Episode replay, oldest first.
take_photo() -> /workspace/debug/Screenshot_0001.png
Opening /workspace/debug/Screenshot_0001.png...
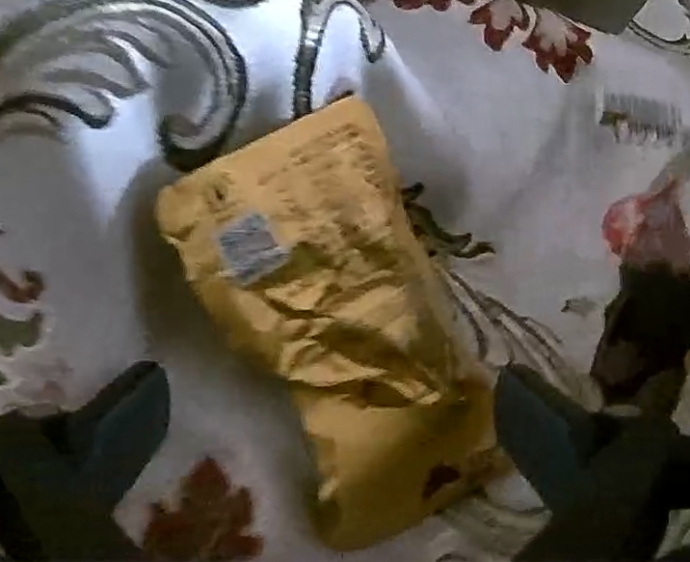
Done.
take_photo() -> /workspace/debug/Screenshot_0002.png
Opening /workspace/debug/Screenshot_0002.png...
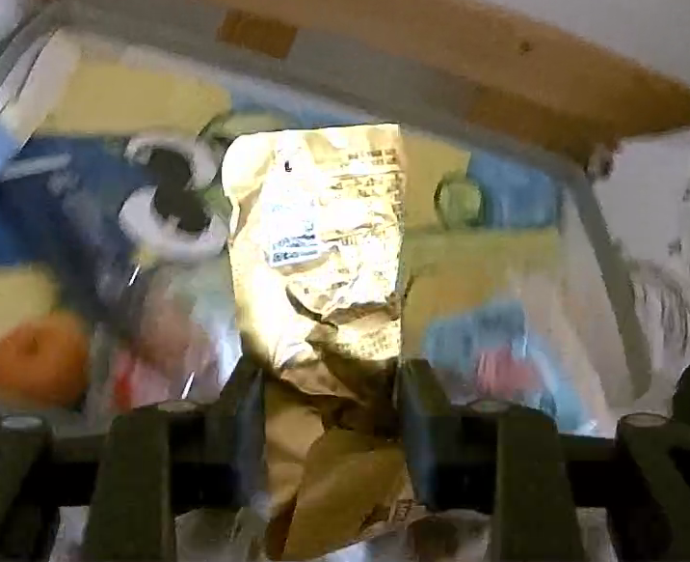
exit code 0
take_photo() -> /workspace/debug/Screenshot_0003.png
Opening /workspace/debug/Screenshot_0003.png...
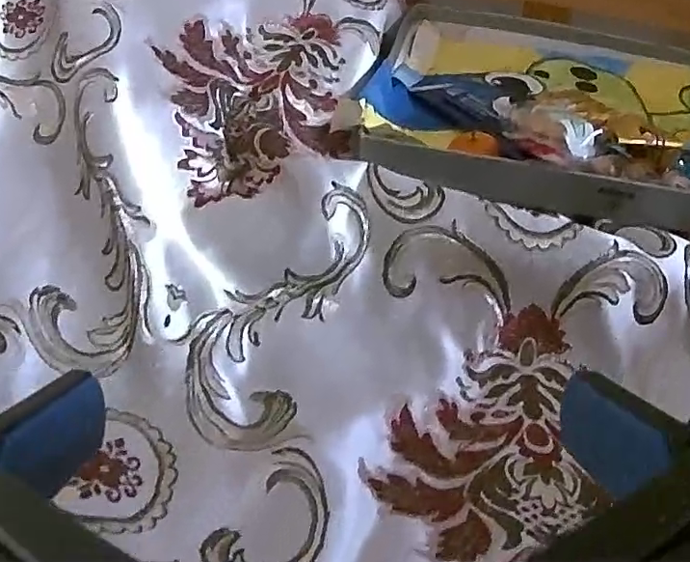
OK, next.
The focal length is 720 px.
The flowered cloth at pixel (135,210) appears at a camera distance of 0.36 m.
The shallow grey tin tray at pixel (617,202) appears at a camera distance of 0.43 m.
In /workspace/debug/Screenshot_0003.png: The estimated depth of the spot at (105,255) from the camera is 0.37 m.
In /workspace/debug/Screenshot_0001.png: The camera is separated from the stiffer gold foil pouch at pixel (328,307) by 0.16 m.
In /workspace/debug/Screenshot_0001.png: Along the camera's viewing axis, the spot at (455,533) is 0.16 m out.
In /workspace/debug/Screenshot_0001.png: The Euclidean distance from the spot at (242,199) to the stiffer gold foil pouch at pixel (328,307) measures 0.03 m.
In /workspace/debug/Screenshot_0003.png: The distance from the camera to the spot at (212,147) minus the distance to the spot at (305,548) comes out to 0.15 m.
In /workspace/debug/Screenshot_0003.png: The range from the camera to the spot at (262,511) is 0.29 m.
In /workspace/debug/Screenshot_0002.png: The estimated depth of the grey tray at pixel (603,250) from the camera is 0.42 m.
